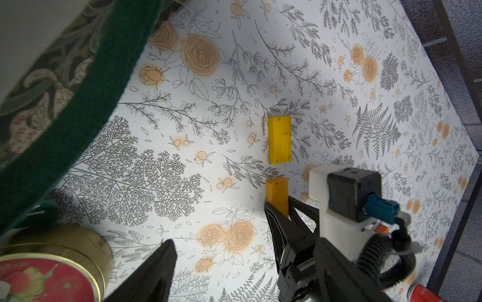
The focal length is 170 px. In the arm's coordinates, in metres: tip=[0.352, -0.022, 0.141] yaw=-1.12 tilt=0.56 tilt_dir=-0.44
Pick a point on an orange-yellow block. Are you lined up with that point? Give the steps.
Orange-yellow block: at (277, 185)
Spot straight below the gripper: (199, 182)
Gap right in the image ~ 0.101 m
Gap up in the image ~ -0.011 m
Image right, in the arm's axes = (cos(yaw), sin(yaw)) = (cos(-1.12), sin(-1.12)) = (0.436, -0.900)
Image up, in the arm's axes = (-sin(yaw), cos(yaw)) = (0.900, 0.436)
Move = gap right * image right + gap up * image up = 0.101 * (0.436, -0.900) + (-0.011) * (0.900, 0.436) = (0.034, -0.096) m
Goal = tip + move = (0.352, -0.022) + (0.034, -0.096) = (0.386, -0.118) m
Distance to move = sqrt(0.034**2 + (-0.096)**2) = 0.102 m
Lined up (within 0.02 m)? 0.102 >= 0.02, so no
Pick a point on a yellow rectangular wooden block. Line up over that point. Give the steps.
Yellow rectangular wooden block: at (278, 123)
Spot straight below the gripper: (199, 182)
Gap right in the image ~ 0.100 m
Gap up in the image ~ 0.067 m
Image right, in the arm's axes = (cos(yaw), sin(yaw)) = (cos(-1.12), sin(-1.12)) = (0.436, -0.900)
Image up, in the arm's axes = (-sin(yaw), cos(yaw)) = (0.900, 0.436)
Move = gap right * image right + gap up * image up = 0.100 * (0.436, -0.900) + 0.067 * (0.900, 0.436) = (0.104, -0.061) m
Goal = tip + move = (0.352, -0.022) + (0.104, -0.061) = (0.456, -0.083) m
Distance to move = sqrt(0.104**2 + (-0.061)**2) = 0.121 m
Lined up before moving (within 0.02 m)? 0.121 >= 0.02, so no
